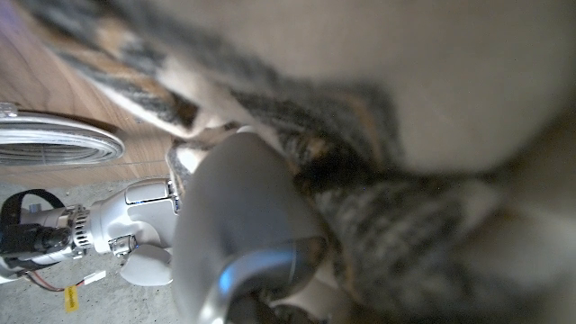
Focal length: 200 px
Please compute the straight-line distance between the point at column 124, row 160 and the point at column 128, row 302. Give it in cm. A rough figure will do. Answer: The estimated distance from the point at column 128, row 302 to the point at column 124, row 160 is 46 cm.
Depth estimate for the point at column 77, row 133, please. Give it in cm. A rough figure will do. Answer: Relative to the camera, the point at column 77, row 133 sits at a depth of 23 cm.
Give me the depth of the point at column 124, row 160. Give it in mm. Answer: The estimated depth of the point at column 124, row 160 from the camera is 428 mm.
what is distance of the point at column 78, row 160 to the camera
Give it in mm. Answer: Along the camera's viewing axis, the point at column 78, row 160 is 309 mm out.
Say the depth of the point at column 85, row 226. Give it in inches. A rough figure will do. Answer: The z-distance from the camera to the point at column 85, row 226 is 10 in.
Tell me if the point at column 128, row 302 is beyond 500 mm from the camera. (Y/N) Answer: Y
